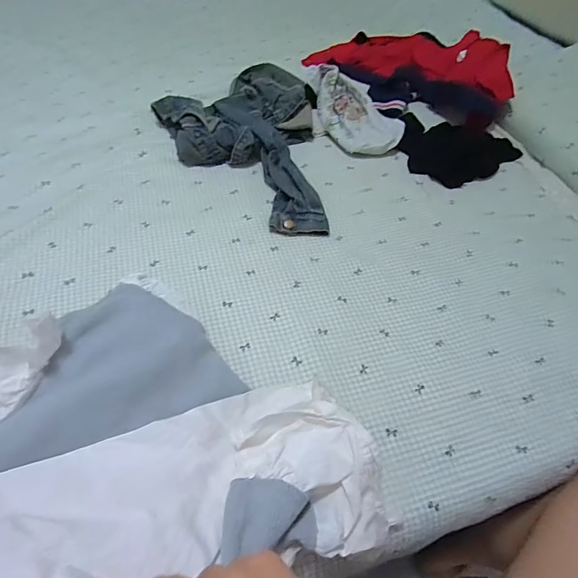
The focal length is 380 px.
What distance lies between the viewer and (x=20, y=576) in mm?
255

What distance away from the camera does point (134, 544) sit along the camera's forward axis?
0.995ft

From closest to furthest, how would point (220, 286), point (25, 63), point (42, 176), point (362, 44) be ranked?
point (220, 286) < point (42, 176) < point (25, 63) < point (362, 44)

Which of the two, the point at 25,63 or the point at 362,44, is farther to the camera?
the point at 362,44

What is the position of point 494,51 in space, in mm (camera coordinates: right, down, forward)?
(457, -527, 851)

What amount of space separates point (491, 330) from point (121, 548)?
0.532 meters

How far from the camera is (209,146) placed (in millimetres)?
736

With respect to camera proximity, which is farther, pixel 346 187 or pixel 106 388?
pixel 346 187

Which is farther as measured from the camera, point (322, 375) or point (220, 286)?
point (220, 286)

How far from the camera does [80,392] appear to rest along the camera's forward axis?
0.387 meters

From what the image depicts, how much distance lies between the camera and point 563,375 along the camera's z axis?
536mm

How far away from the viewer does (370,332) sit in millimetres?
557

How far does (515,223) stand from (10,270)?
85.9cm

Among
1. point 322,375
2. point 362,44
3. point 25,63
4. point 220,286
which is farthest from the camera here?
point 362,44

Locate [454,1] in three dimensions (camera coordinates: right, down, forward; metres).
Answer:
(0.575, -0.995, 1.329)

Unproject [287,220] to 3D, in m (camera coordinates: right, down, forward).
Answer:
(-0.003, -0.118, 0.663)

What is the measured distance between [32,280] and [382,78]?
37.43 inches

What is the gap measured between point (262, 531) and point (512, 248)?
61.8cm

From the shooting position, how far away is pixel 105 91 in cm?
89.7

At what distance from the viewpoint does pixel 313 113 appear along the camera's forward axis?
85.6 cm

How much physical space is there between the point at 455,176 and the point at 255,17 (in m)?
0.917

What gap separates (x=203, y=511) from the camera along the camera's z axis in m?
0.344

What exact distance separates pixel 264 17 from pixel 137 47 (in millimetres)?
478
